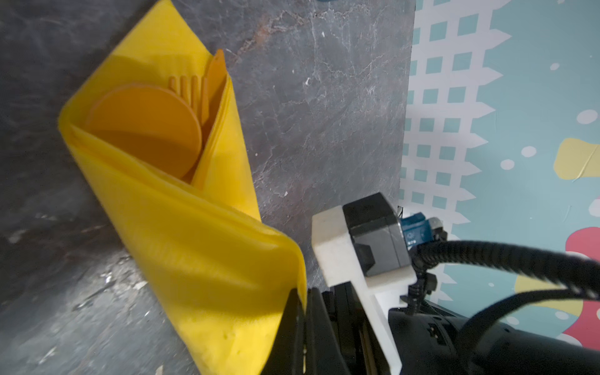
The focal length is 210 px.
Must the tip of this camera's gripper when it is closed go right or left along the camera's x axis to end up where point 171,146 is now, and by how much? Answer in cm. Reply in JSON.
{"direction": "left", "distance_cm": 6.0}

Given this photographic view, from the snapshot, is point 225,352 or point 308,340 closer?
point 308,340

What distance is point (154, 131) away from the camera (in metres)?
0.09

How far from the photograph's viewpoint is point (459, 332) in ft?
0.48

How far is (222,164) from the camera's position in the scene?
0.389 ft

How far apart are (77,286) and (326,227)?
0.11 m

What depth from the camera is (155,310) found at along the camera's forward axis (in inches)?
4.45

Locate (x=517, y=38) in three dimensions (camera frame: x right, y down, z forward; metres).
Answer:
(0.389, -0.244, 0.380)

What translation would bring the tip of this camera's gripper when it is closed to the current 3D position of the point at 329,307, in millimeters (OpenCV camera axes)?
(19, 33, 55)

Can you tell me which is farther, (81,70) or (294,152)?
(294,152)

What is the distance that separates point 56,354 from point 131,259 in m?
0.04

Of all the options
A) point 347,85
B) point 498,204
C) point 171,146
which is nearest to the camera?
point 171,146

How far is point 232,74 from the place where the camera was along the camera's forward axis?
5.07 inches

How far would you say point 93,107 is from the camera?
7.6 centimetres

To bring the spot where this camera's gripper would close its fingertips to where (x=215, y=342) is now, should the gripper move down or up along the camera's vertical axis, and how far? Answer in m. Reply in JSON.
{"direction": "down", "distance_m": 0.026}

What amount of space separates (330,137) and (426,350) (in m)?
0.18

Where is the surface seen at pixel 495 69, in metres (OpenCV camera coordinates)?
(0.374, -0.204, 0.408)

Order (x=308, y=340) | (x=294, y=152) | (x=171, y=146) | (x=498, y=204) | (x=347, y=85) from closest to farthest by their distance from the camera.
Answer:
(x=308, y=340) → (x=171, y=146) → (x=294, y=152) → (x=347, y=85) → (x=498, y=204)

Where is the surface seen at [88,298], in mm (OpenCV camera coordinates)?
(-93, 48, 91)

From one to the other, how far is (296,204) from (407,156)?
0.46m

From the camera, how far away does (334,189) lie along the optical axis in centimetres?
25.6

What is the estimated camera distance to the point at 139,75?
0.295ft

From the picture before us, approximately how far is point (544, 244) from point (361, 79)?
522 mm

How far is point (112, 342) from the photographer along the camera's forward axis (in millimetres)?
100

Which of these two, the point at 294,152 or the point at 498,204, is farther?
the point at 498,204

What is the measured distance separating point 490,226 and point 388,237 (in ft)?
1.81

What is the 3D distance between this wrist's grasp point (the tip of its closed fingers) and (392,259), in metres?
0.05
